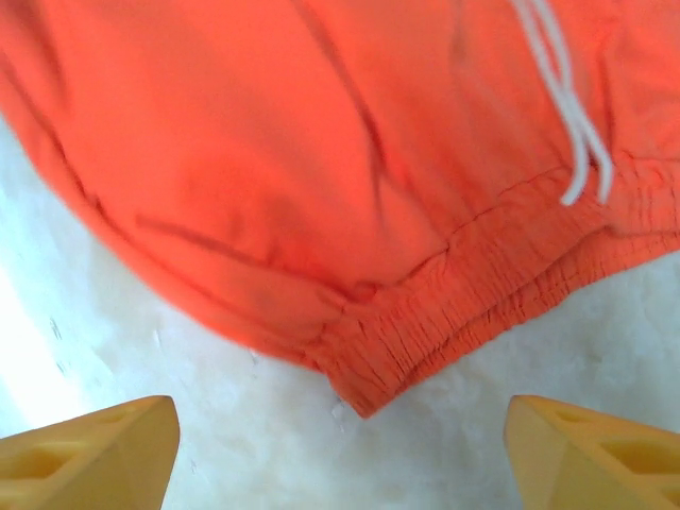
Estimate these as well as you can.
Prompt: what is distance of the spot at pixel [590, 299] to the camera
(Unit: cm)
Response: 24.3 cm

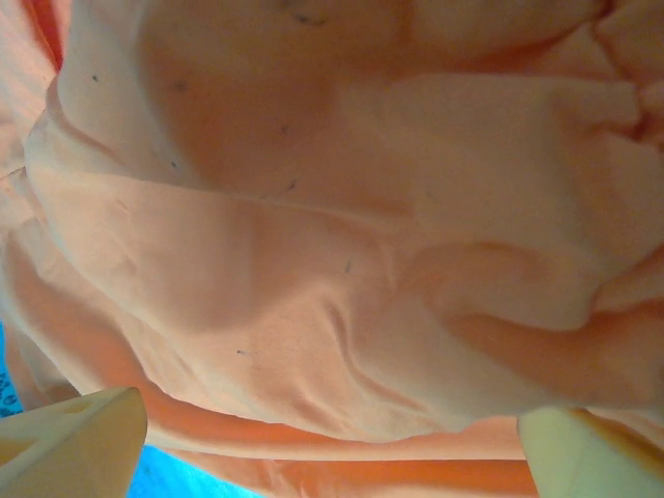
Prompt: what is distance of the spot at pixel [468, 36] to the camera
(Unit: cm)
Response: 7.5 cm

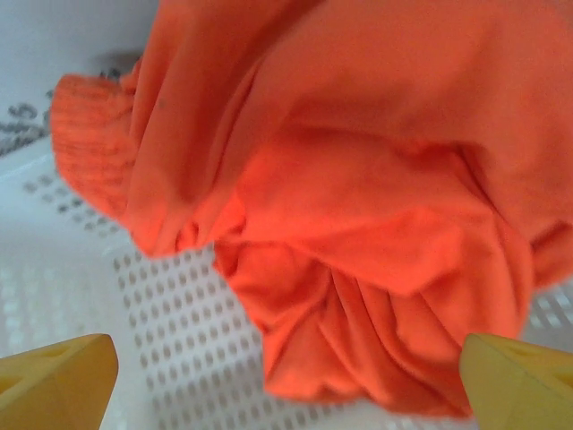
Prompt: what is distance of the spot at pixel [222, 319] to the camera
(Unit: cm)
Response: 26.6 cm

